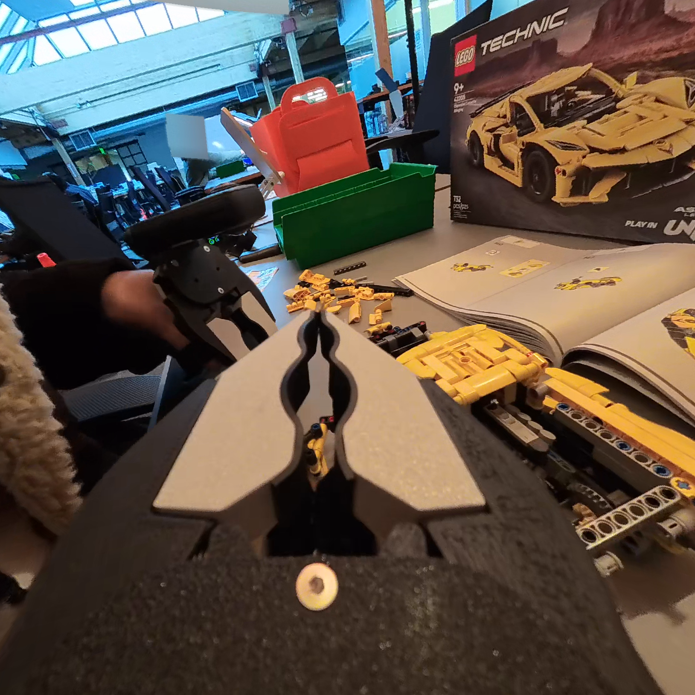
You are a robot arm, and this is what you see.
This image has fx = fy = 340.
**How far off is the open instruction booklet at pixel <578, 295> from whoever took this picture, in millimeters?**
That's 318 mm.

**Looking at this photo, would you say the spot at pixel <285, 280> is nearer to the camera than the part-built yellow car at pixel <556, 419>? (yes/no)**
No

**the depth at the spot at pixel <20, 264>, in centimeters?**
Estimated at 259.3 cm.

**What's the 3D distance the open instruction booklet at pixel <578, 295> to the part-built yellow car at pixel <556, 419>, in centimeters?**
It comes to 16.0 cm.

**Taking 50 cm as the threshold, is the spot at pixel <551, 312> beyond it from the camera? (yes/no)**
No

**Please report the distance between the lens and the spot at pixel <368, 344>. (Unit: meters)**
It's about 0.111 m away.

